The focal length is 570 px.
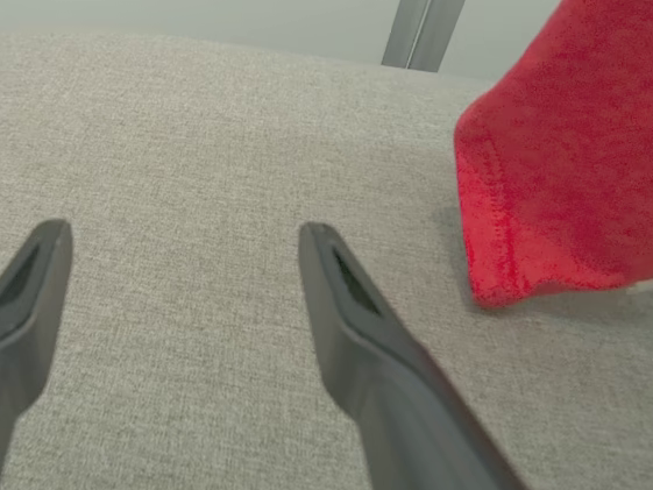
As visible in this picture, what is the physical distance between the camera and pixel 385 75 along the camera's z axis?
439 mm

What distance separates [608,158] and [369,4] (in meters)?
0.556

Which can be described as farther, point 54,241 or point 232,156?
point 232,156

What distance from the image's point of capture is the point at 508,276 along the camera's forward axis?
0.812 ft

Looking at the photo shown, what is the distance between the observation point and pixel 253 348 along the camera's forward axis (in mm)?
212

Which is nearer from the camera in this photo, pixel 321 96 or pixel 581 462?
pixel 581 462

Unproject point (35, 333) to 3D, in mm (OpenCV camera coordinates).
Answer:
(-40, 13, 74)

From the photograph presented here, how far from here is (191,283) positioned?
8.89 inches

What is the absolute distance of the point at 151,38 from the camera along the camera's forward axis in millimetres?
415

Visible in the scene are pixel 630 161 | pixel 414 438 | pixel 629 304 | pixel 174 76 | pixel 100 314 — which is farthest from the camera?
pixel 174 76

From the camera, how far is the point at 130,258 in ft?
0.746

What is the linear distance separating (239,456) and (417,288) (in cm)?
10.6

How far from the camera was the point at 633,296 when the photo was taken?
27.9cm

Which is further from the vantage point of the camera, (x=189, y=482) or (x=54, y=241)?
(x=189, y=482)

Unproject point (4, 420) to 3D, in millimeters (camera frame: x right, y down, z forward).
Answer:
(-41, 24, 68)

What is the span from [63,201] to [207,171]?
0.244ft

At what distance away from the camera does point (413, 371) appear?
3.10 inches

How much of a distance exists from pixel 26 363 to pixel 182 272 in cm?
15.6

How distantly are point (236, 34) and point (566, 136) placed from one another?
0.583 metres

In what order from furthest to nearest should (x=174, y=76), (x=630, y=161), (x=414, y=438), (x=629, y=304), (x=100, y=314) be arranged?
(x=174, y=76)
(x=629, y=304)
(x=630, y=161)
(x=100, y=314)
(x=414, y=438)

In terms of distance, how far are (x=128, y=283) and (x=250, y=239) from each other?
0.059 meters

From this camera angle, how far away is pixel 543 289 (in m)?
0.258

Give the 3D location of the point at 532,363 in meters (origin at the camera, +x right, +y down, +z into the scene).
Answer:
(0.073, 0.043, 0.238)
